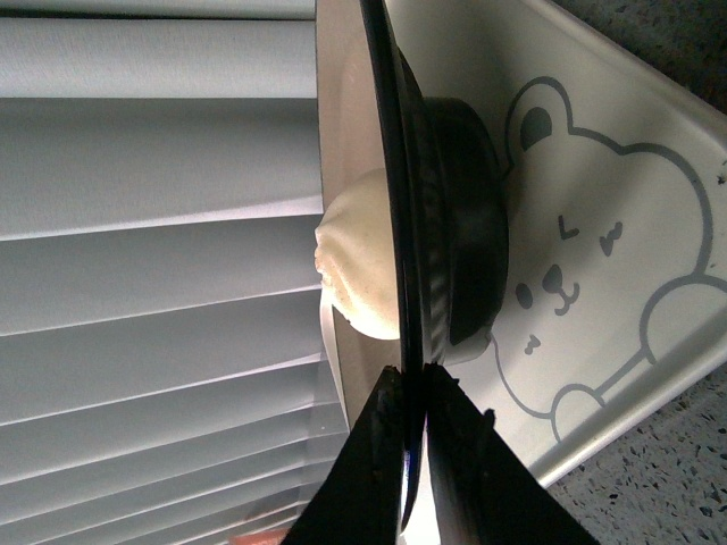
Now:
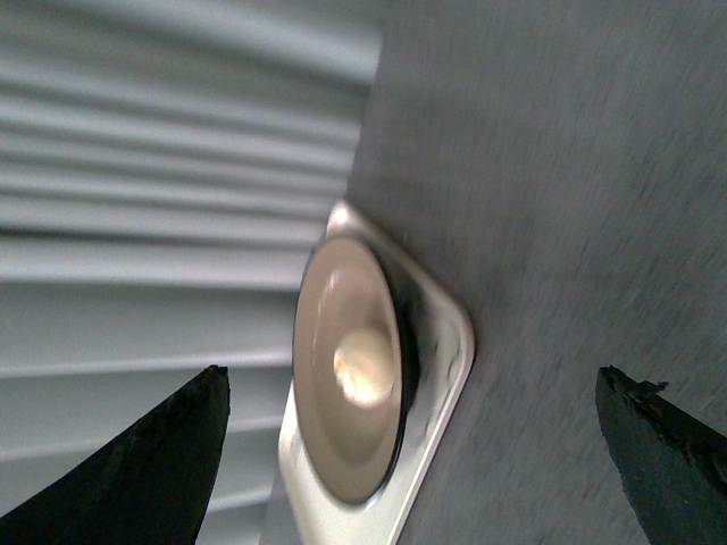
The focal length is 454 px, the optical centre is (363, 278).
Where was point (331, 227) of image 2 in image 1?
out of view
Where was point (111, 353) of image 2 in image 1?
[62, 212]
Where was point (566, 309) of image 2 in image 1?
out of view
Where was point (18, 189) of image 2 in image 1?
out of view
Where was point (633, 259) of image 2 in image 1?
out of view
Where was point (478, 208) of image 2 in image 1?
out of view
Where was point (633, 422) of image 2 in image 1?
on the gripper
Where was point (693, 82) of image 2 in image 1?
out of view
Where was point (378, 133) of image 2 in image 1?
out of view
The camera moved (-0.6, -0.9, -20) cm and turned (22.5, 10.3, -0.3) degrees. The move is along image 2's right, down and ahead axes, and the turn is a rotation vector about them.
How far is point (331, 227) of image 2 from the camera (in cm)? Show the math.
In image 1: out of view, so can't triangulate
Estimated depth ≈ 49.9 cm
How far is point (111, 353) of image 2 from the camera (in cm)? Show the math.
In image 1: (62, 212)
Lens distortion: small
With the camera's turn undone = (62, 212) rotated by (-22.5, -10.3, 0.3) degrees = (-82, 395)
Shift in x = -82 - 111 = -193 px
Pixels from centre = -82 - 363 = -445 px
Depth = (focal length · move right - pixels from centre · move ahead) / shift = (454 · (-0.6) - (-445) · (-20)) / (-193) = (-272.4 - 8900) / (-193) = -9172.4 / (-193) = 47.5 cm
